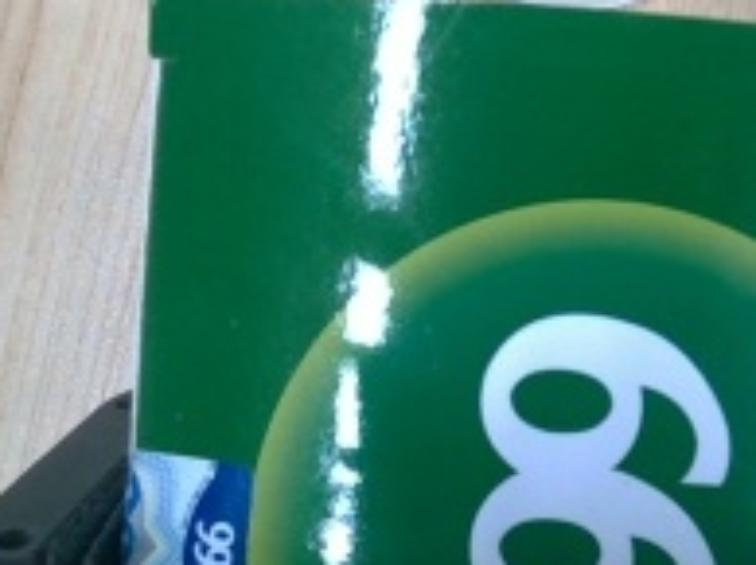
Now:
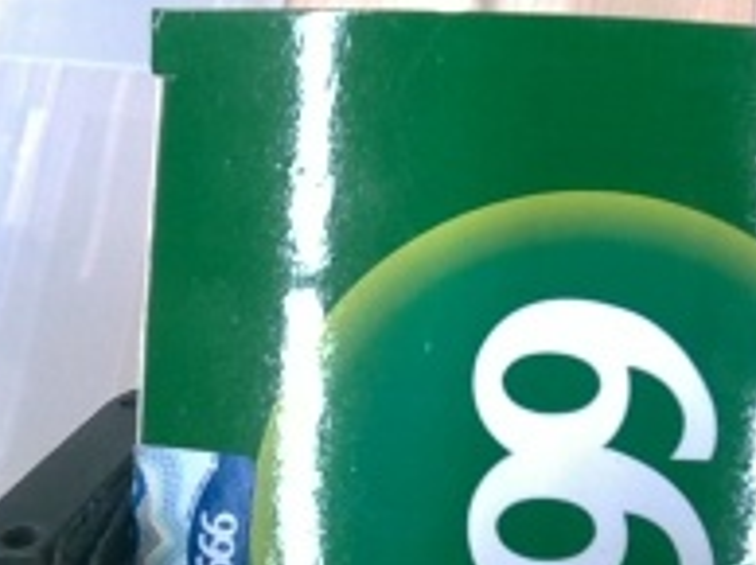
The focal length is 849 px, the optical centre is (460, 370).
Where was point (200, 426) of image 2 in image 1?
moved
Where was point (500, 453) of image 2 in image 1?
moved
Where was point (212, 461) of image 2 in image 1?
moved
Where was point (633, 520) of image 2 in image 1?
moved
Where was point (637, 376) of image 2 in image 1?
moved
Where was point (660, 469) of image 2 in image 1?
moved
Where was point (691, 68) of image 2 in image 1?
moved
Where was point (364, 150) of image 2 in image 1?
moved
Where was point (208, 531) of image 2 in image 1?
moved
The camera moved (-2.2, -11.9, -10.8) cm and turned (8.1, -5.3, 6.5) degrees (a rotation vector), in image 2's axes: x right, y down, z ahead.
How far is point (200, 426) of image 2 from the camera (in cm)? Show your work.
Match in image 1: it moved, so can't triangulate
Depth ~ 7.3 cm
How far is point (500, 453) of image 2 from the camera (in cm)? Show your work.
Match in image 1: it moved, so can't triangulate
Depth ~ 7.2 cm
